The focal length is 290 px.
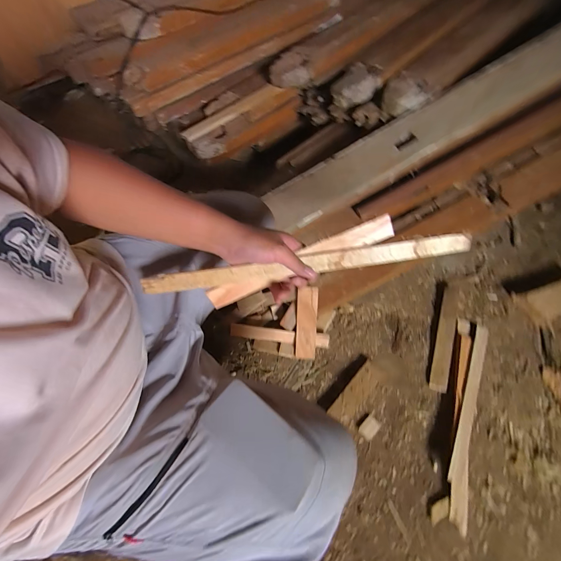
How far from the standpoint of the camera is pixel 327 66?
89.5 cm

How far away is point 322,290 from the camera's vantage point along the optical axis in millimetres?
776

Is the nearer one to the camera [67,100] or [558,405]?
[558,405]

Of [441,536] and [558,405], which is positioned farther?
[558,405]

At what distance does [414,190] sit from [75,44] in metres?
1.17

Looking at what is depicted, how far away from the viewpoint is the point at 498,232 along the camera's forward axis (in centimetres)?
92.7

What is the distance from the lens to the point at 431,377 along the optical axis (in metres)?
0.74

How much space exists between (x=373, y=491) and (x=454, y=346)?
41.1 cm

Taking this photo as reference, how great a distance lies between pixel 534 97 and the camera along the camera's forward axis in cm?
71.3

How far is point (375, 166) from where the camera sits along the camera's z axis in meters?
0.74

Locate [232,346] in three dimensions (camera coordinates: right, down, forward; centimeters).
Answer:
(-13.3, 18.1, 78.5)

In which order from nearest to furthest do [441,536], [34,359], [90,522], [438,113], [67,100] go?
1. [34,359]
2. [90,522]
3. [441,536]
4. [438,113]
5. [67,100]

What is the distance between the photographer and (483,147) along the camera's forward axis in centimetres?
77.1

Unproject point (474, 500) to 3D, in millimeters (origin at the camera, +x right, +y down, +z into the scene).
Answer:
(415, 471, 616)

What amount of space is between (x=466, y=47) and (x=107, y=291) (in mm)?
1087

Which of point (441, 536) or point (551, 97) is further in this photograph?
point (551, 97)

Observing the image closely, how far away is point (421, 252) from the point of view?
432mm

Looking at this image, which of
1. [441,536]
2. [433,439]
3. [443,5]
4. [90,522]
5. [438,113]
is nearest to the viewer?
[90,522]

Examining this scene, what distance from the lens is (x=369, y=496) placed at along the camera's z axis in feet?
2.03

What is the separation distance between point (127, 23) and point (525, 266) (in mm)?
1423

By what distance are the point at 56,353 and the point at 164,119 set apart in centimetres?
90.0

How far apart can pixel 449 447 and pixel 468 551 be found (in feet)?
0.59

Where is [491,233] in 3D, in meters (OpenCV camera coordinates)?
(0.672, -0.148, 0.923)
